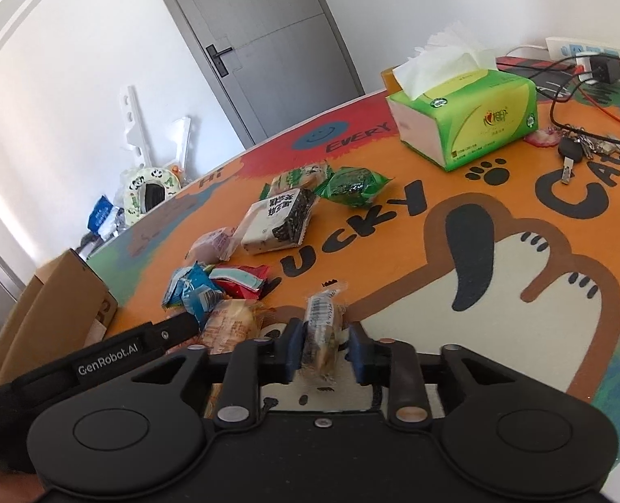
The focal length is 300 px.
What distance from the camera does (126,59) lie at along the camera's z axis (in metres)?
1.333

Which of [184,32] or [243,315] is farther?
[184,32]

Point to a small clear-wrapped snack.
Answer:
(321, 332)

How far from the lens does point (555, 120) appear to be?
232mm

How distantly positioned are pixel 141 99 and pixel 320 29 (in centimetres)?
118.2

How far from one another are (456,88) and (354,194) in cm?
13.8

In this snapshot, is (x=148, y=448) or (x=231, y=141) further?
(x=231, y=141)

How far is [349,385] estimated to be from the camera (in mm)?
148

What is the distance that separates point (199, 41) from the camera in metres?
1.404

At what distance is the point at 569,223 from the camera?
0.491 feet

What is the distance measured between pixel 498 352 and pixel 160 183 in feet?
5.815

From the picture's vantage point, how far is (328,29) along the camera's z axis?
151.1 centimetres

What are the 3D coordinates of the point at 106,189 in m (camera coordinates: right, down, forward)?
(-1.433, -0.438, 1.760)

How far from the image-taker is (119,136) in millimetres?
1597

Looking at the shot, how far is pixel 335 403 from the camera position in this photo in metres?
0.144

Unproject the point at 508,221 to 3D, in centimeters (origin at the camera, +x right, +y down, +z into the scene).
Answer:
(13.7, -2.1, 17.7)

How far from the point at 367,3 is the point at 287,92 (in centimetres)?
81.3

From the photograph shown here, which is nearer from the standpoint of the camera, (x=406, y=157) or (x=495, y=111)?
(x=495, y=111)
